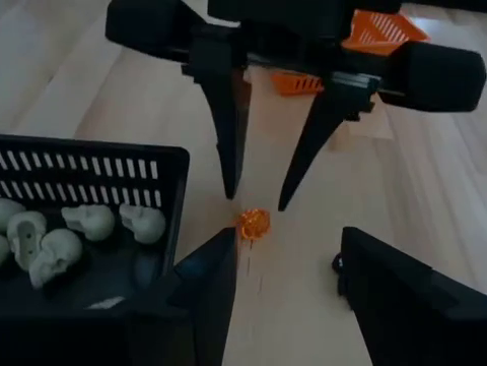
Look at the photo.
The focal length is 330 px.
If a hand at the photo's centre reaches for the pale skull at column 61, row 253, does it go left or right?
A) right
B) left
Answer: B)
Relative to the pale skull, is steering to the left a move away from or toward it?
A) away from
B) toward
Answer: B)
